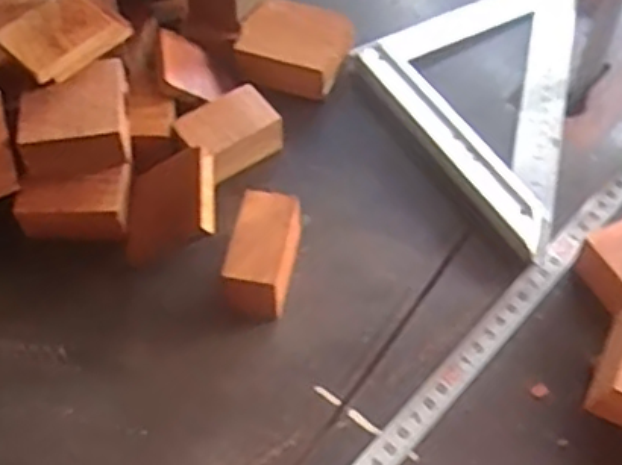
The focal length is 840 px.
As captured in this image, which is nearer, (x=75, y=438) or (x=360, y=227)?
(x=75, y=438)

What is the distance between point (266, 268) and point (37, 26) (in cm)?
19.0

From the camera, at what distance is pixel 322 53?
0.52 m

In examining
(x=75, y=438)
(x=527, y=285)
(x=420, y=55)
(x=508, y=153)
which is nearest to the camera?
(x=75, y=438)

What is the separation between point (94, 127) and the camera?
1.455ft

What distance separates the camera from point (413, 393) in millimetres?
416

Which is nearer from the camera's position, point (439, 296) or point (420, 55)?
point (439, 296)

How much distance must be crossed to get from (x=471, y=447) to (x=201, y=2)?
30.2 cm

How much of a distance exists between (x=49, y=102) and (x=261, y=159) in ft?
0.41

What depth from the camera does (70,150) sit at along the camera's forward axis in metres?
0.45

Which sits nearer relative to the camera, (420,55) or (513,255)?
(513,255)

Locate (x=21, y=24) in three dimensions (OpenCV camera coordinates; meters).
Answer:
(-0.160, -0.115, 0.457)

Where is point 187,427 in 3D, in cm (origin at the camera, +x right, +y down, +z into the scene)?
(-6.0, 9.4, 41.1)

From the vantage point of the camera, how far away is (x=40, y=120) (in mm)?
447

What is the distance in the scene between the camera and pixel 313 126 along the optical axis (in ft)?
1.73

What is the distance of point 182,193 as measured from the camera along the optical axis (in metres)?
0.46

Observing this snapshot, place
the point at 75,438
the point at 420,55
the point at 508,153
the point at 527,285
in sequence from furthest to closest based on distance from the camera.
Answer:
the point at 420,55, the point at 508,153, the point at 527,285, the point at 75,438

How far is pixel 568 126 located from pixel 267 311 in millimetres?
221

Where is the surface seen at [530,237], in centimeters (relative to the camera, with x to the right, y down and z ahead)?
(11.8, 0.2, 45.7)

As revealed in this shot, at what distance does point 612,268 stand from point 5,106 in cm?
32.8

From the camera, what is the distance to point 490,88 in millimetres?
533

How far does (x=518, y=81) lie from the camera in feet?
1.76

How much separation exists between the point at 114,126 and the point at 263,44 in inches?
4.68
